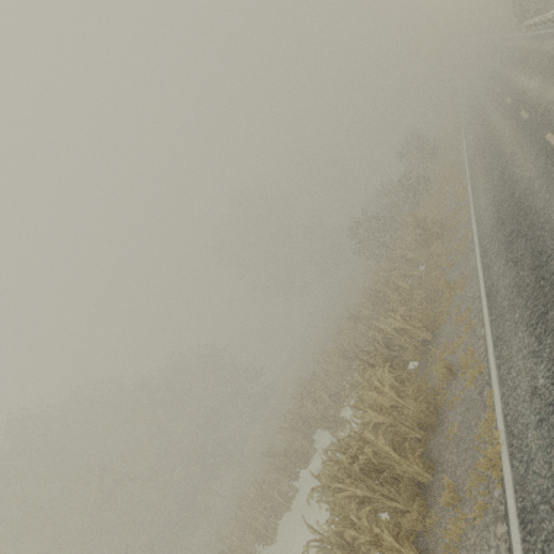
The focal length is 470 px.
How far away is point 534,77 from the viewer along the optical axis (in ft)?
62.7

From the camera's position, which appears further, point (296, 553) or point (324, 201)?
point (324, 201)

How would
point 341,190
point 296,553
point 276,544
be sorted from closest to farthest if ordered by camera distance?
point 296,553 → point 276,544 → point 341,190

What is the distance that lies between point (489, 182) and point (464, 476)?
12.3m

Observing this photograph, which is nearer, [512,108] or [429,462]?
[429,462]

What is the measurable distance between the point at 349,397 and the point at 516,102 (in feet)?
48.7

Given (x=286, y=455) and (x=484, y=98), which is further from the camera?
(x=484, y=98)

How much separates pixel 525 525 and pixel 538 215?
7.28m

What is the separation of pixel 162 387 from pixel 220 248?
18.8m

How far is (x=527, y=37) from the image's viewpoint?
1145 inches

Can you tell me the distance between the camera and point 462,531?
668 cm

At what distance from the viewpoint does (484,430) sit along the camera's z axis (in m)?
7.46

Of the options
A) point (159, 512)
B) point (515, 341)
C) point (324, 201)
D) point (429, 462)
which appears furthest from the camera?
point (324, 201)

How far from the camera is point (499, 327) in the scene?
9.00 m
